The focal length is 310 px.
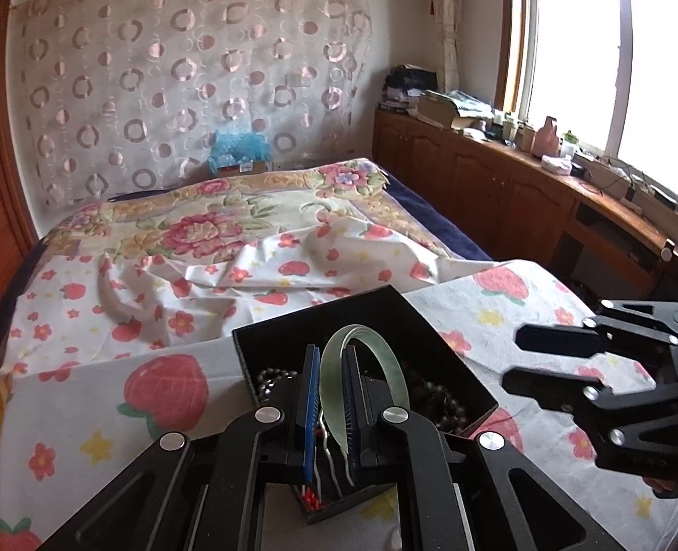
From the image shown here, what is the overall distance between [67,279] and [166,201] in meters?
0.55

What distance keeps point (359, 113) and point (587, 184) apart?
1.53 metres

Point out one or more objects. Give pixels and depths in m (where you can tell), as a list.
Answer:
- pale green bangle (384, 358)
- wooden cabinet (507, 186): 1.257 m
- black open box (280, 328): 0.210 m

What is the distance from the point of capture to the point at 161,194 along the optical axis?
3.622ft

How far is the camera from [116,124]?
51.30 inches

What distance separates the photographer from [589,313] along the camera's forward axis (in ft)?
1.02

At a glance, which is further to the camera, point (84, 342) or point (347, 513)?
point (84, 342)

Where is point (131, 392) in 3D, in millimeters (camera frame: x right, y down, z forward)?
(-170, 96, 200)

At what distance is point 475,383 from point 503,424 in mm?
75

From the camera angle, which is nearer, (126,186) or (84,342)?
(84,342)

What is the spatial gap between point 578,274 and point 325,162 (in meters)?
1.76

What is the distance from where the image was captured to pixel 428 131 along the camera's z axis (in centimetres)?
162.5

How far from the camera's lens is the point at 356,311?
23.5 centimetres

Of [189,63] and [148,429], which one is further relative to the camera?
[189,63]

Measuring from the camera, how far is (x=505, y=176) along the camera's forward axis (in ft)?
4.11

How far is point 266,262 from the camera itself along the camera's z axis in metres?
0.80

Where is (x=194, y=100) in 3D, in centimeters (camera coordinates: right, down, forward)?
(-84.9, -104.0, 147.7)

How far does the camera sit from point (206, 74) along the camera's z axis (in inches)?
55.81
